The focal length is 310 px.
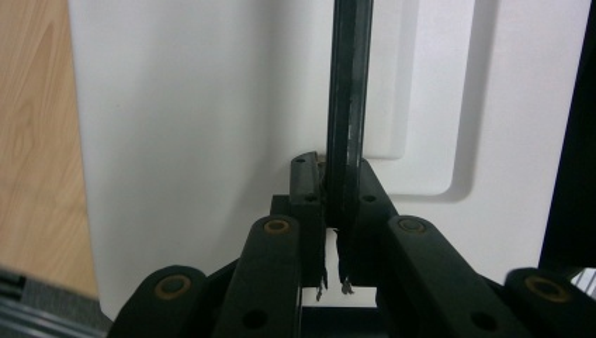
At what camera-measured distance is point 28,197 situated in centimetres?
29.4

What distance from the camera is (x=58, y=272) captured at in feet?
1.000

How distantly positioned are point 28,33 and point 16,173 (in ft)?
0.430

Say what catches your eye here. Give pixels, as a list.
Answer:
- handle (349, 106)

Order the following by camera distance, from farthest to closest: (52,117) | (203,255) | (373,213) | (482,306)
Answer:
(52,117), (203,255), (373,213), (482,306)

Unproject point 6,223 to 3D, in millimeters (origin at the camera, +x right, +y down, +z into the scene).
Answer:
(-286, 53, 297)

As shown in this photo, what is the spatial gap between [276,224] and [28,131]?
0.330 m

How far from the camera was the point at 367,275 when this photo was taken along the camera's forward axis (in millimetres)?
81

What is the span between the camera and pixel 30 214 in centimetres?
29.6

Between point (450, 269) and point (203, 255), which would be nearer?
point (450, 269)

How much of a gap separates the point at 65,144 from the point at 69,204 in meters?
0.059

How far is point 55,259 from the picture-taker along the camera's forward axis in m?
0.303

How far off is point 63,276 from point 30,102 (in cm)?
17.3

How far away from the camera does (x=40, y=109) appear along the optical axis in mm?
283

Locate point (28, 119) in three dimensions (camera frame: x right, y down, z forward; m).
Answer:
(-0.253, -0.047, 0.284)

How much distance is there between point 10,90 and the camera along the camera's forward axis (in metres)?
0.280

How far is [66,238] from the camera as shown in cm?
30.0

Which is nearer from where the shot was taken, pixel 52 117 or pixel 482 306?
pixel 482 306
